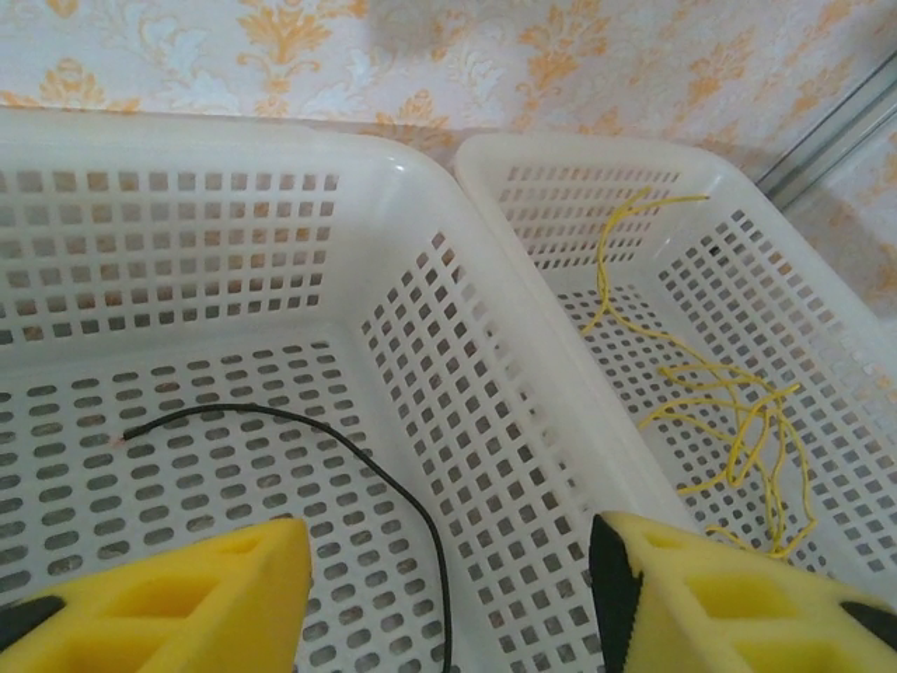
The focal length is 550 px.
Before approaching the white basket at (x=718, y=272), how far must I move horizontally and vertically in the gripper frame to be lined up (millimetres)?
Right: 204 mm, down: 65 mm.
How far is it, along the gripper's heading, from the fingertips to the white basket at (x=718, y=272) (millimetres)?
331 mm.
